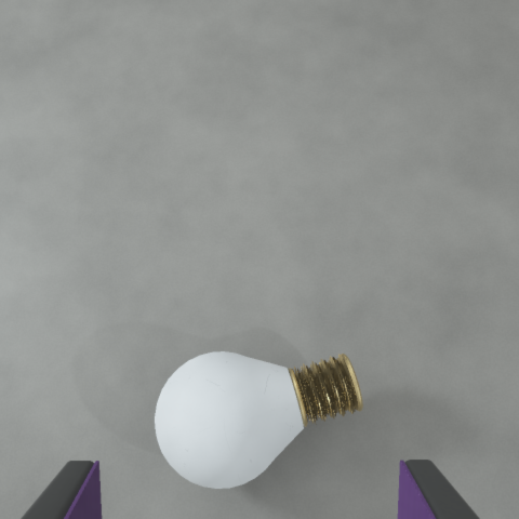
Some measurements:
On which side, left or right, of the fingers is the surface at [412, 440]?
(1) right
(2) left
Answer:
(1) right
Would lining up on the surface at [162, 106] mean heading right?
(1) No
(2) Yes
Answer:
(1) No
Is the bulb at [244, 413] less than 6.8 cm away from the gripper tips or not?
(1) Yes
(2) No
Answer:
(2) No
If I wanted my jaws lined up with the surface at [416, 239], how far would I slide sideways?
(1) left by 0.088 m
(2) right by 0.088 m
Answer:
(2) right by 0.088 m
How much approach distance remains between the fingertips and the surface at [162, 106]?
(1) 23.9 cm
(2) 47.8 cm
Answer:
(1) 23.9 cm
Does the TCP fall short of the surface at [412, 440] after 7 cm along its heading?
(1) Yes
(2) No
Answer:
(1) Yes
